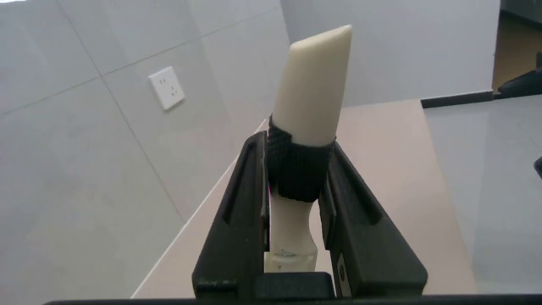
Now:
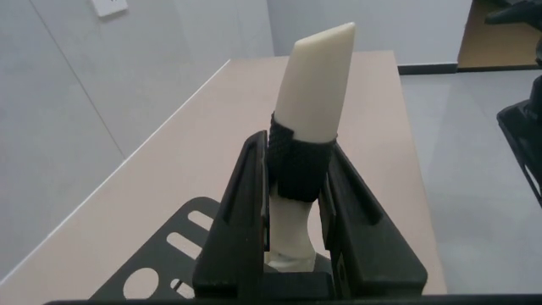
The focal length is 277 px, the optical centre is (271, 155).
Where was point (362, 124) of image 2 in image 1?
[398, 178]
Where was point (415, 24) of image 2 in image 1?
[440, 59]
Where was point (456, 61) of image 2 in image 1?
[491, 88]
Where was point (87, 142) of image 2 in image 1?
[156, 213]
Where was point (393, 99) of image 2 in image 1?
[425, 150]
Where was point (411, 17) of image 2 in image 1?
[435, 53]
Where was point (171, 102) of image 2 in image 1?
[219, 167]
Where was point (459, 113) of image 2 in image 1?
[502, 141]
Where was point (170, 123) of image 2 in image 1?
[219, 185]
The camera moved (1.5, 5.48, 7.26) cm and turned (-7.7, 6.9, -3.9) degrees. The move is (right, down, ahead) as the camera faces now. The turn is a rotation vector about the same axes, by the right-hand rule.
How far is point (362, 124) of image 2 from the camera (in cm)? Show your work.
Same point in image 1: (398, 178)
Lens distortion: small
Without the rotation = (398, 178) rotated by (7.7, -6.9, 3.9) degrees = (359, 148)
Disparity in y = 148 - 124 = 24 px
Pixels from centre = 148 - 155 = -7 px
Depth = (focal length · move down - pixels from centre · move ahead) / disparity = (277 · 5.48 - (-7) · 7.26) / 24 = (1517.96 - (-50.82)) / 24 = 1568.78 / 24 = 65.4 cm
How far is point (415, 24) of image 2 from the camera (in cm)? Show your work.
Same point in image 1: (440, 59)
Lens distortion: small
Without the rotation = (440, 59) rotated by (7.7, -6.9, 3.9) degrees = (412, 34)
Disparity in y = 34 - 24 = 10 px
Pixels from centre = 34 - 155 = -121 px
Depth = (focal length · move down - pixels from centre · move ahead) / disparity = (277 · 5.48 - (-121) · 7.26) / 10 = (1517.96 - (-878.46)) / 10 = 2396.42 / 10 = 239.6 cm
